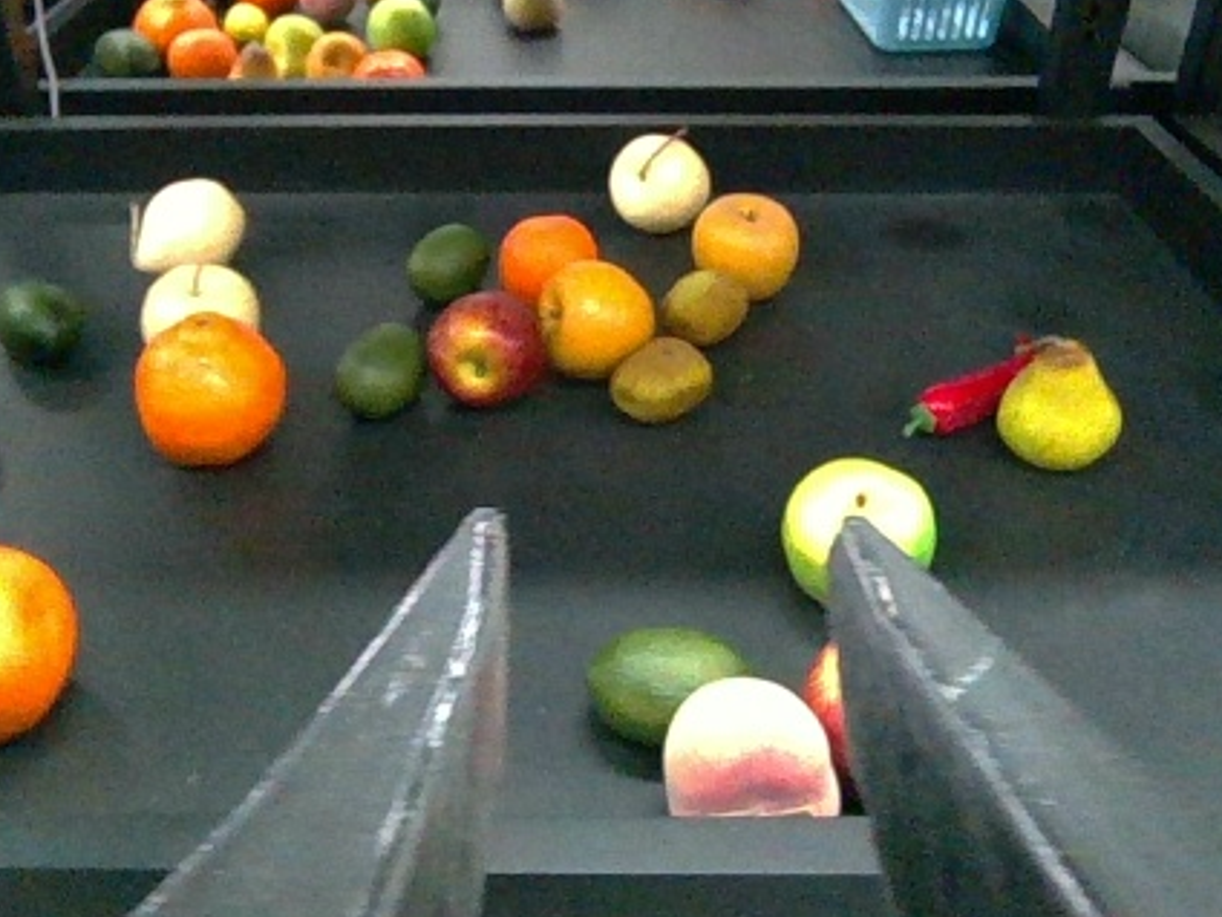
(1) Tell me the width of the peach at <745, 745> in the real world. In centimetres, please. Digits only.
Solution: 7.2
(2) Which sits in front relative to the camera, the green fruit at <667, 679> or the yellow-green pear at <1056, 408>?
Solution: green fruit
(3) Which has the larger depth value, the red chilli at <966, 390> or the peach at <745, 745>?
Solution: red chilli
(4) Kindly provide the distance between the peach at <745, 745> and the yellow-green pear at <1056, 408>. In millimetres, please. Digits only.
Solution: 361
